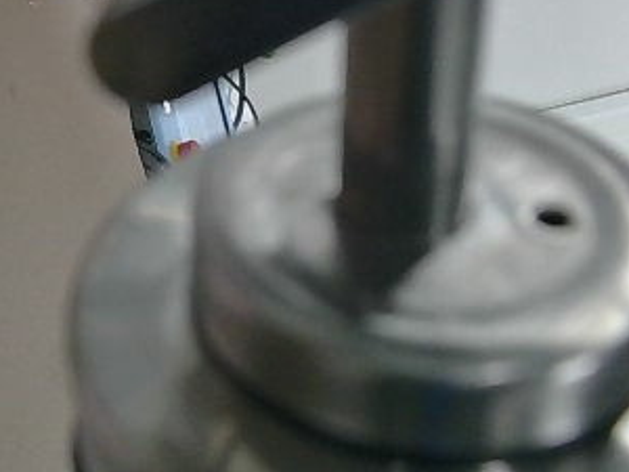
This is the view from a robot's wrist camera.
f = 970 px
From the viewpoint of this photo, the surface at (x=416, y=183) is 11.1 centimeters away.
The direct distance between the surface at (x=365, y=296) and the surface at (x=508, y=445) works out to 2.1 centimeters.
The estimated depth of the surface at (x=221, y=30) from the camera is 9.9 centimeters.
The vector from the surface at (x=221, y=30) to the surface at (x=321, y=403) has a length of 4.1 centimeters.
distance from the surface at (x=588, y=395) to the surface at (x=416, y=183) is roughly 2.9 centimeters
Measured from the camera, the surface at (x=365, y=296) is 10.7 centimeters away.
